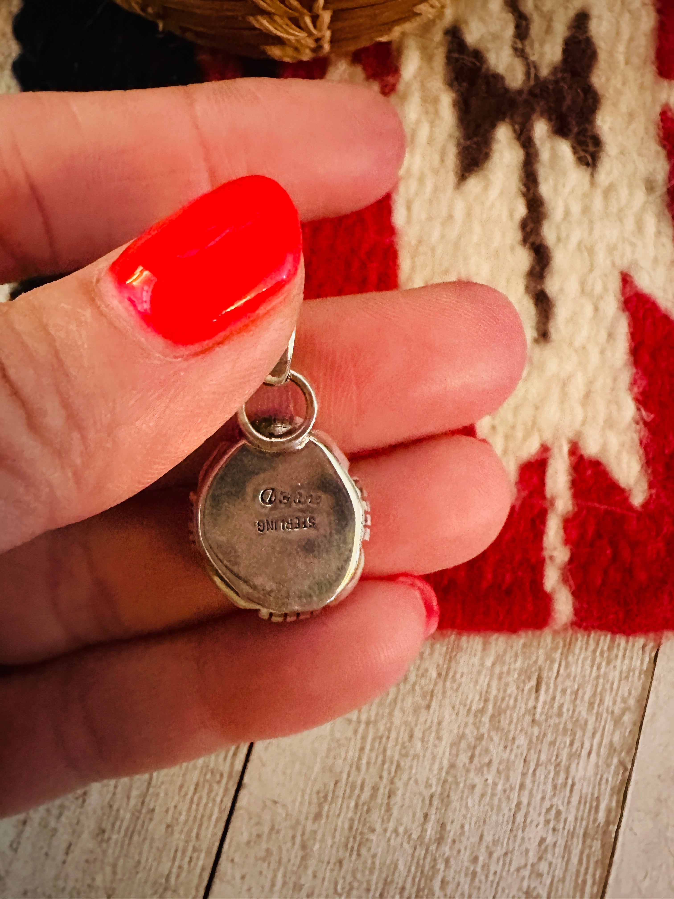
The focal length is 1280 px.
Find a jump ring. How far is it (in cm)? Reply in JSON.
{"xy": [289, 436], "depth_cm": 11.5}
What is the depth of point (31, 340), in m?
0.096
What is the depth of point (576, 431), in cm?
13.8
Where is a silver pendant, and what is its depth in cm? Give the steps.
Pixel: (280, 513)
Opposite edges: (286, 619), (291, 341)
Size in pixels = √((291 - 286)² + (619 - 341)²) = 278 px
Physical size ≈ 2.5 cm
Depth = focal length × physical size / size in pixels = 1280 × 2.5 / 278 = 11.5 cm
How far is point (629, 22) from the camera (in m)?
0.142
